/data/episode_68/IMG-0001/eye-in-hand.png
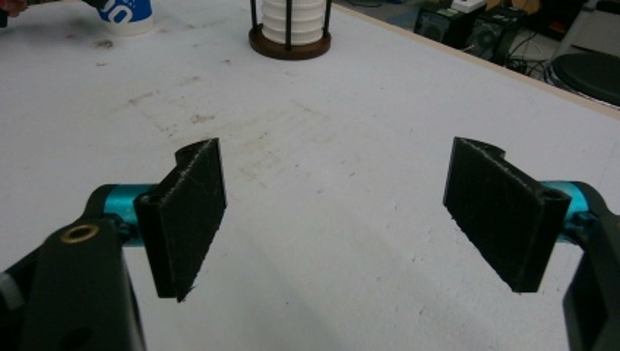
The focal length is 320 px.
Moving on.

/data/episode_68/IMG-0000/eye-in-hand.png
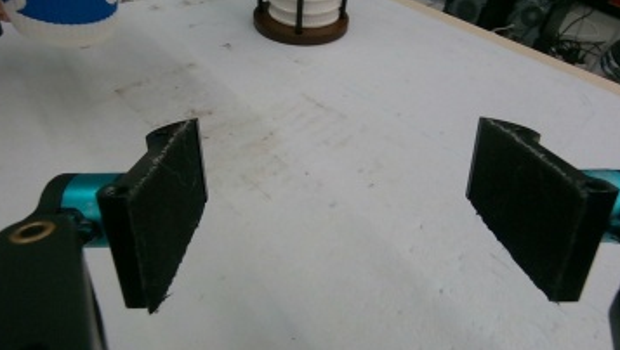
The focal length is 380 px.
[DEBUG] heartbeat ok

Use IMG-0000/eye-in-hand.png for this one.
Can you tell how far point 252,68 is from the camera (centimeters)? 35.2 centimeters
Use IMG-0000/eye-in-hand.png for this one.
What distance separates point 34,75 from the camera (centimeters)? 32.1 centimeters
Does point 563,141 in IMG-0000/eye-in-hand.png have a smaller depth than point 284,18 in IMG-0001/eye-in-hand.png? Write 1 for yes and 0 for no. 1
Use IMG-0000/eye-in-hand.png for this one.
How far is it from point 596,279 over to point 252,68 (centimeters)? 30.2 centimeters
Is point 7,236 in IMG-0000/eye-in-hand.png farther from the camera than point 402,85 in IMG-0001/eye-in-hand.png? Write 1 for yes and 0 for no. 0
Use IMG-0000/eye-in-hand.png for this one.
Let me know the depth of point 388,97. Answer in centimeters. 33.1 centimeters
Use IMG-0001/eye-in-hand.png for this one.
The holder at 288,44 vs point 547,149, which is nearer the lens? point 547,149
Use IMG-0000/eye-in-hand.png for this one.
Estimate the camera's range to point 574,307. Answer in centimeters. 20.5 centimeters
